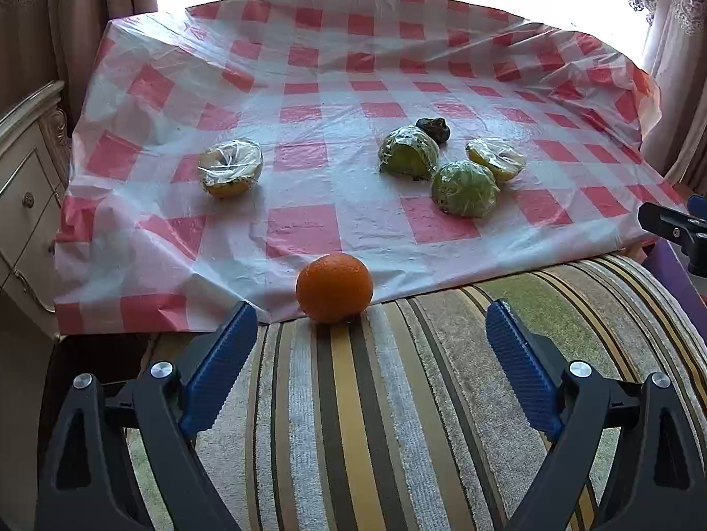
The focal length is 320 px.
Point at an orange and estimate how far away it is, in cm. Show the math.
Position in the image: (334, 287)
Edges: (298, 301), (370, 274)
Size in the image = √((370 − 298)² + (301 − 274)²) = 77 px
True size ≈ 4.4 cm
Depth = focal length × true size / size in the image = 320 × 4.4 / 77 = 18.3 cm
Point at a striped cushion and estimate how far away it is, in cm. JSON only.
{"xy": [422, 393], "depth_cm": 13.0}
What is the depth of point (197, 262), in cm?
21.1
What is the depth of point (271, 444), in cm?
11.2
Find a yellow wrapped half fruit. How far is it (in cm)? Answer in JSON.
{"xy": [496, 158], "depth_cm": 29.2}
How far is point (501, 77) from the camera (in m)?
0.628
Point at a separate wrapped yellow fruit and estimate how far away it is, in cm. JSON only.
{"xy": [229, 168], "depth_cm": 25.2}
